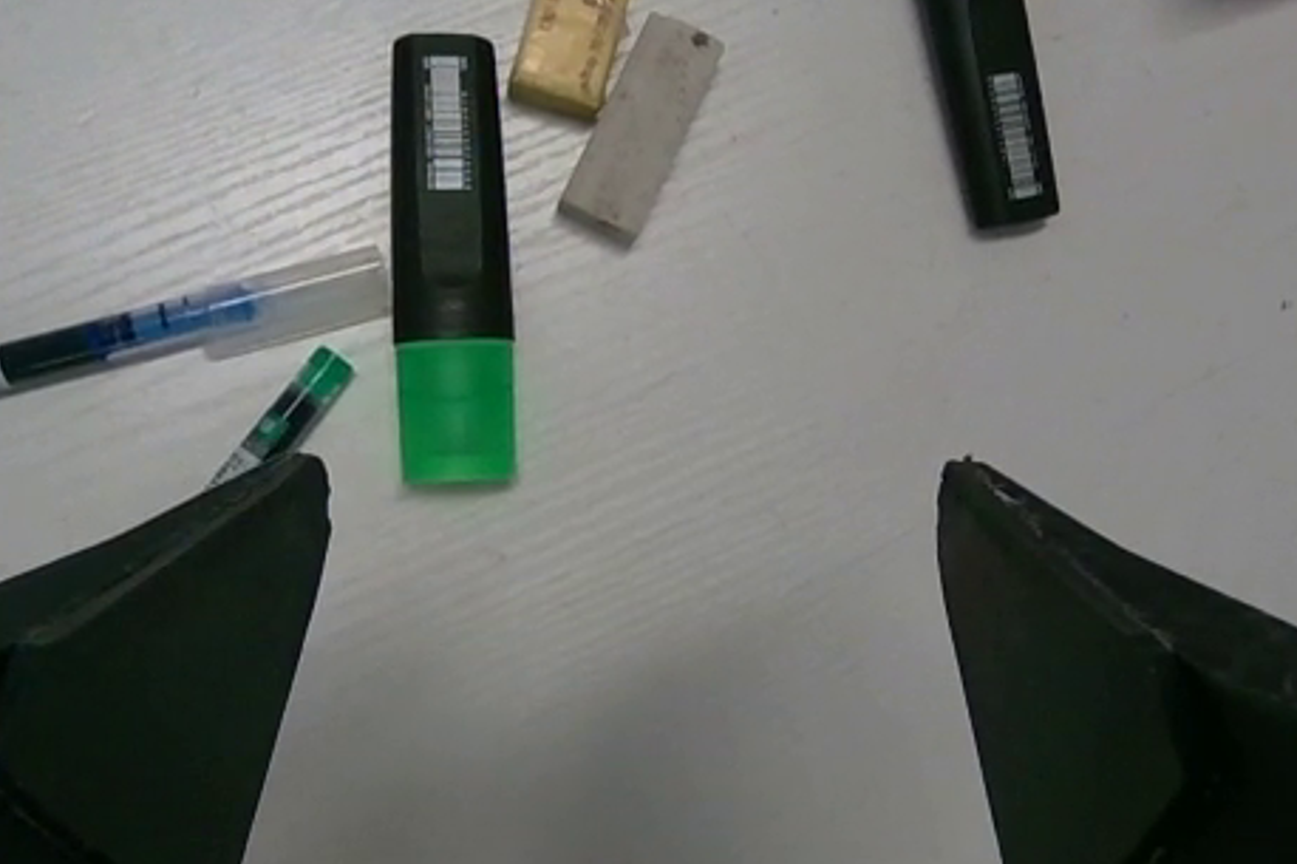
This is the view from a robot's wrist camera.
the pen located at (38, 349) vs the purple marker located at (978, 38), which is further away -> purple marker
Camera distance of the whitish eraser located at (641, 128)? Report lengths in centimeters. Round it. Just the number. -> 27
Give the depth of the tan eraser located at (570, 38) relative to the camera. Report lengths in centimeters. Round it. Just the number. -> 26
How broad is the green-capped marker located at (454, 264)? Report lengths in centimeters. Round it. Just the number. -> 3
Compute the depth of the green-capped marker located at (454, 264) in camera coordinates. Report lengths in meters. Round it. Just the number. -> 0.25
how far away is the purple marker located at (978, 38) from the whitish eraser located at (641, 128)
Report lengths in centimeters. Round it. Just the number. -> 9
